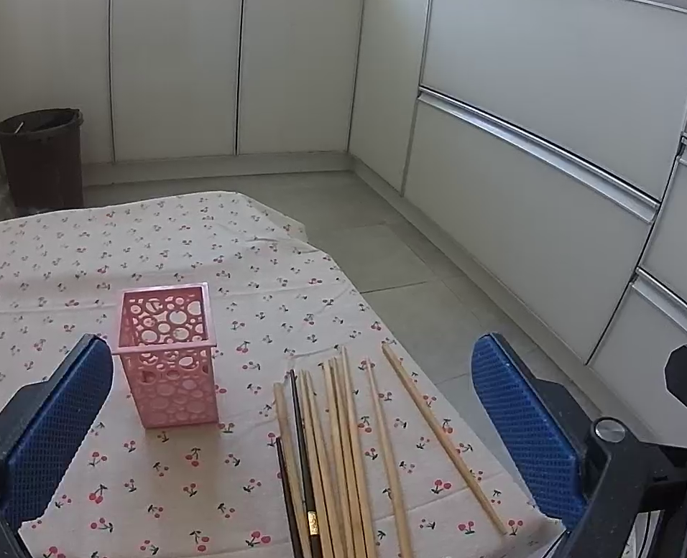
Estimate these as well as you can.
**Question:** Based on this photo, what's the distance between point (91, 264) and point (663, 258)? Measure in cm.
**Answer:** approx 81.9 cm

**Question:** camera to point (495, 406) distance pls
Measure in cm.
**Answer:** About 10.8 cm.

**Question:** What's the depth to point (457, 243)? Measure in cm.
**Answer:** Maybe 105.6 cm.

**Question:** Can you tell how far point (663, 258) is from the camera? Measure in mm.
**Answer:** Somewhere near 555 mm.

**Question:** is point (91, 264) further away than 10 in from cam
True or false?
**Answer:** true

